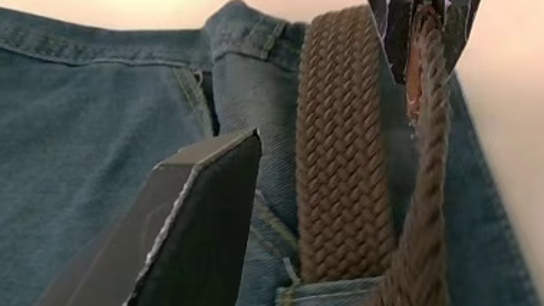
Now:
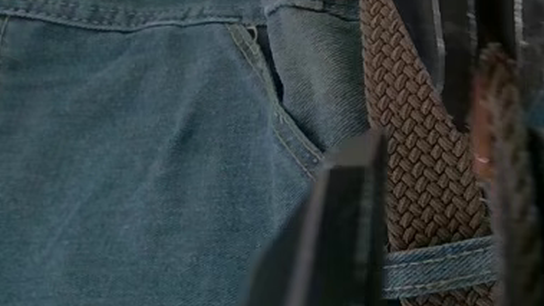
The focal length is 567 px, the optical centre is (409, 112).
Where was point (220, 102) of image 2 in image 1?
[156, 138]
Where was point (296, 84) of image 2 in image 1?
[233, 123]
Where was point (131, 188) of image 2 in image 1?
[51, 214]
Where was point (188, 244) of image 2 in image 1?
hidden
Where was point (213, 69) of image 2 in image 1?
[154, 107]
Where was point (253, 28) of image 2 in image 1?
[199, 73]
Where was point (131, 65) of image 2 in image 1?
[72, 96]
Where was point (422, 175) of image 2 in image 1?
[340, 215]
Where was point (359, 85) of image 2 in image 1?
[292, 129]
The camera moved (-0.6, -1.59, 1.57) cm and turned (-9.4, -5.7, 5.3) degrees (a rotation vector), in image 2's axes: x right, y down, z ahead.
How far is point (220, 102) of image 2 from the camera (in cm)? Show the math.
Match in image 1: (156, 138)
Lens distortion: small
With the camera's turn undone = (156, 138) rotated by (9.4, 5.7, -5.3) degrees = (220, 65)
Disparity in y = 65 − 102 = -37 px
Pixels from centre = 65 − 112 = -47 px
Depth = (focal length × move down − pixels from centre × move ahead) ÷ disparity = (567 × (-1.59) − (-47) × 1.57) ÷ (-37) = (-901.53 − (-73.79)) ÷ (-37) = -827.74 ÷ (-37) = 22.4 cm
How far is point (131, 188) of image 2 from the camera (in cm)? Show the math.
Match in image 1: (51, 214)
Lens distortion: small
With the camera's turn undone = (51, 214) rotated by (9.4, 5.7, -5.3) degrees = (137, 145)
Disparity in y = 145 − 188 = -43 px
Pixels from centre = 145 − 112 = 33 px
Depth = (focal length × move down − pixels from centre × move ahead) ÷ disparity = (567 × (-1.59) − 33 × 1.57) ÷ (-43) = (-901.53 − 51.81) ÷ (-43) = -953.34 ÷ (-43) = 22.2 cm
